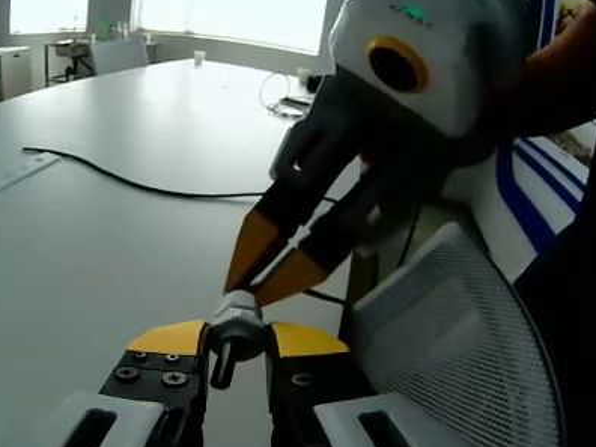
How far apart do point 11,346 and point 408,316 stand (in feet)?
1.287

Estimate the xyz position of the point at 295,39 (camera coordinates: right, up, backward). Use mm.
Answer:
(32, 1421, -2206)

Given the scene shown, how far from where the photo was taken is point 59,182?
0.433 metres

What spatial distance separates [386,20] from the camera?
0.099 m

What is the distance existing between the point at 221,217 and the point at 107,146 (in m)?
0.342

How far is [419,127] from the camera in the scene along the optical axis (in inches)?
5.50

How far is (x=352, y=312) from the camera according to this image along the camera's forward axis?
1.201 ft

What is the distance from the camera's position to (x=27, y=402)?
16.8 cm

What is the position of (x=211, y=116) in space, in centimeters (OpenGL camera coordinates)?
(-24.8, 31.1, -86.6)

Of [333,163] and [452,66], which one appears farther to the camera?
[333,163]

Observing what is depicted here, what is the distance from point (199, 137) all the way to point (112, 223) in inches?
15.06

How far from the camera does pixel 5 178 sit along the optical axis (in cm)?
39.2

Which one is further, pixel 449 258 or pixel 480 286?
pixel 449 258

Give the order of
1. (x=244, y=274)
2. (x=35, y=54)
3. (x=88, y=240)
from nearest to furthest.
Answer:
(x=244, y=274)
(x=88, y=240)
(x=35, y=54)

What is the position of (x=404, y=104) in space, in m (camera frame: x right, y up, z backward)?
(0.050, 0.051, -0.132)

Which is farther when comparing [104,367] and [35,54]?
[35,54]

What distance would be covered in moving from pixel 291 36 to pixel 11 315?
2.529 m

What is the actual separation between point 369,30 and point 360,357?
1.009ft

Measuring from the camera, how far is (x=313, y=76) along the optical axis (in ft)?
5.188

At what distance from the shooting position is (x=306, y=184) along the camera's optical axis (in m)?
0.164

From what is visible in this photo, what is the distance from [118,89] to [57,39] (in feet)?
9.635

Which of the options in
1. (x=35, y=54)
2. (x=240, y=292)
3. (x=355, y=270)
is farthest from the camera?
(x=35, y=54)

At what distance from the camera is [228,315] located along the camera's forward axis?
12.1cm
